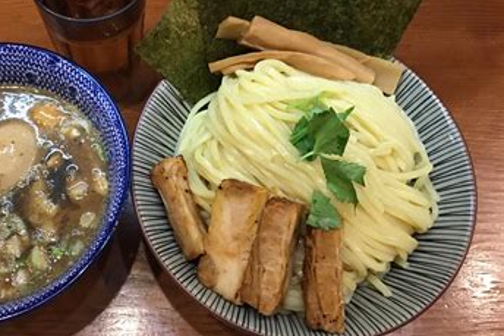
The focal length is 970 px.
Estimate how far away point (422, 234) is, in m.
0.584
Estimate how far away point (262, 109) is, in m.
0.598
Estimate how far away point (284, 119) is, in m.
0.597
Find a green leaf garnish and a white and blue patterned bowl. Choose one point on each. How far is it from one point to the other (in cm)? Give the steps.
Green leaf garnish: at (321, 132), depth ≈ 56.3 cm
White and blue patterned bowl: at (365, 298), depth ≈ 56.3 cm
Offset across the image ≈ 9.9 cm
Depth offset = 56.3 - 56.3 = 0.0 cm
Total distance = sqrt(offset across the image^2 + depth offset^2) = sqrt(9.9^2 + 0.0^2) = 9.9 cm
